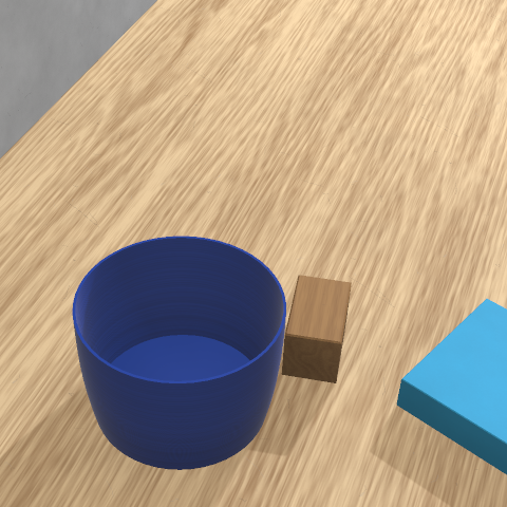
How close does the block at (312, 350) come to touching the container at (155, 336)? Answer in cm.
0.7
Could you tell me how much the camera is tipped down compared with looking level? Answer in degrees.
40
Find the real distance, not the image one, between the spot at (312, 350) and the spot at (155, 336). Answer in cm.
10.0
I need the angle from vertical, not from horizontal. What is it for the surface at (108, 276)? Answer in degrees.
1
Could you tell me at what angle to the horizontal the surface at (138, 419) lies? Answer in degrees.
86
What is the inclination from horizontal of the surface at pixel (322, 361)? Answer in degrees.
90
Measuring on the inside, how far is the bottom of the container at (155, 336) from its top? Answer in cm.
7.4
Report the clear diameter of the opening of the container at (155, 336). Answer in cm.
11.2
